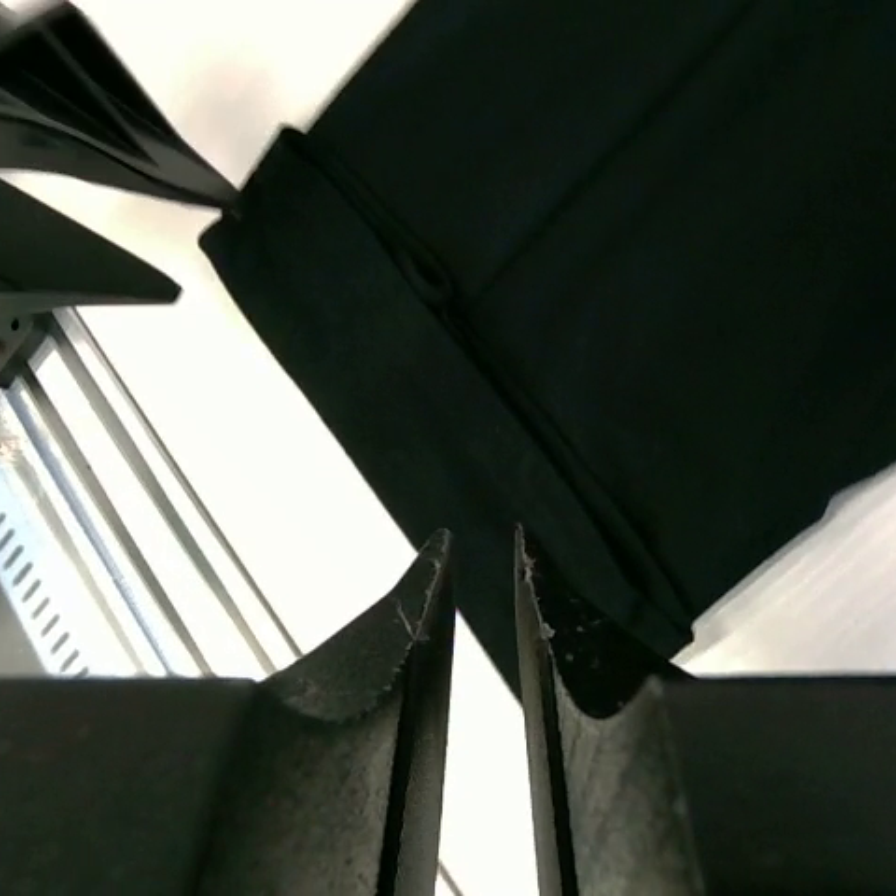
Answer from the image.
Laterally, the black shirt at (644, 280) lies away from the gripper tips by 6 cm to the right.
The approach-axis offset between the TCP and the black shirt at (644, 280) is 13 cm.
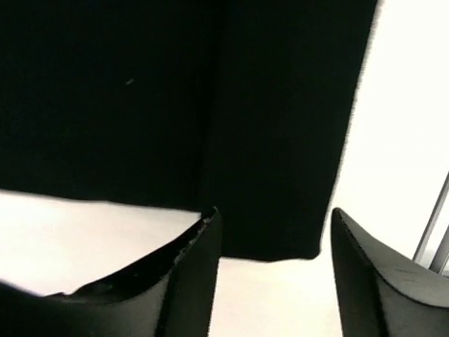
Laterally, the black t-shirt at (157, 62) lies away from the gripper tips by 6 cm to the left.
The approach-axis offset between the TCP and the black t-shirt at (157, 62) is 8 cm.
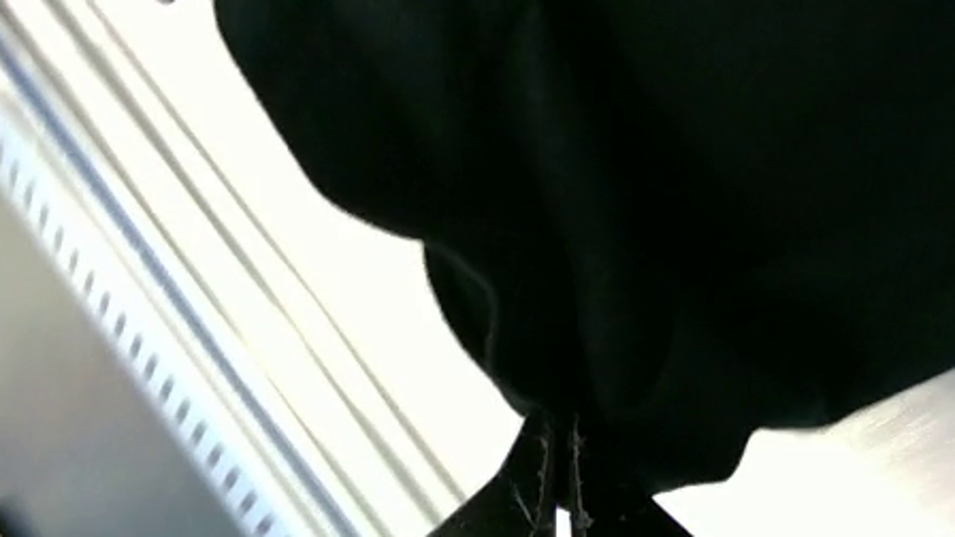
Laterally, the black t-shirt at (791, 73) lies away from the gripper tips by 4 cm to the right.
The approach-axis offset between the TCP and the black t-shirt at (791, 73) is 4 cm.
